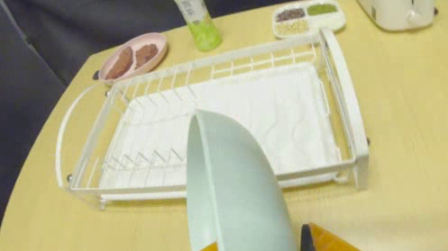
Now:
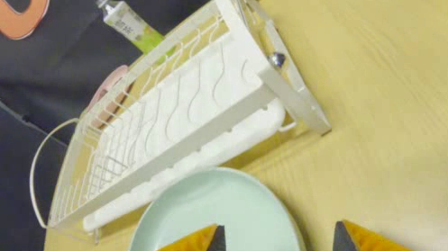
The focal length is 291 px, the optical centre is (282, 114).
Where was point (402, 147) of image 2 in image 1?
[405, 213]
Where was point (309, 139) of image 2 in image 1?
[348, 189]
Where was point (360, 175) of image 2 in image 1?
[375, 223]
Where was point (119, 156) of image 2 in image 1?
[150, 136]
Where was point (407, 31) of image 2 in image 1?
[434, 134]
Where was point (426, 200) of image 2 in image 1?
[409, 247]
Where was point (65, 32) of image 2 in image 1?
out of view
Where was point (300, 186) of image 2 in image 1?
[335, 219]
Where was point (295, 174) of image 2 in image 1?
[333, 210]
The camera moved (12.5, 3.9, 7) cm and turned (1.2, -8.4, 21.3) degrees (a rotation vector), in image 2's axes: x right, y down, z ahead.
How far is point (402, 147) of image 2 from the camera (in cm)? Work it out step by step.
Same point in image 1: (405, 213)
Lens distortion: too large to triangulate
Depth by eye ≈ 17.2 cm
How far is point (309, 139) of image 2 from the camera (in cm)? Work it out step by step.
Same point in image 1: (348, 189)
Lens distortion: too large to triangulate
Depth by eye ≈ 21.6 cm
